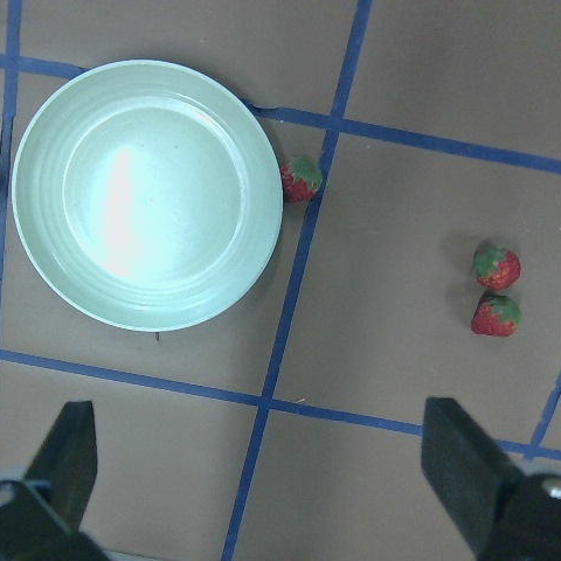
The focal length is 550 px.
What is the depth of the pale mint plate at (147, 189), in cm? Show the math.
Physical size ≈ 19.5 cm
Edges: (146, 61), (146, 330)
Size in pixels = 330 − 61 = 269 px
Distance = focal length × physical size ÷ size in pixels = 550 × 19.5 ÷ 269 = 39.9 cm
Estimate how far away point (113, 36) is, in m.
0.384
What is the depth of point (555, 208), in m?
0.412
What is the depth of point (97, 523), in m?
0.518
